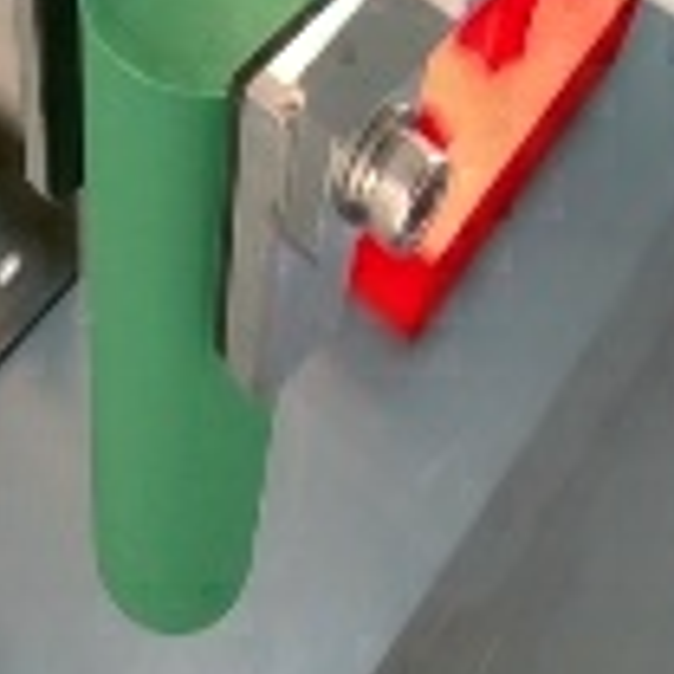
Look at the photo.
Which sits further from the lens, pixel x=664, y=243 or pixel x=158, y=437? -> That would be pixel x=664, y=243.
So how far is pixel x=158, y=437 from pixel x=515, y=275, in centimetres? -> The distance is about 41.8 cm.
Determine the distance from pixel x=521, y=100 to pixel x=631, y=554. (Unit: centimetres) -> 20.3 cm
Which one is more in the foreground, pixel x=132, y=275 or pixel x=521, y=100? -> Pixel x=132, y=275, it seems.
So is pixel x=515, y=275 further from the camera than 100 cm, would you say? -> nope
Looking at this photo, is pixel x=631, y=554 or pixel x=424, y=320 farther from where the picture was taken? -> Pixel x=424, y=320 is the more distant one.
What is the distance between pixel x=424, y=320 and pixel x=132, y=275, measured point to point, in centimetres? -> Best guess: 39.4 cm.
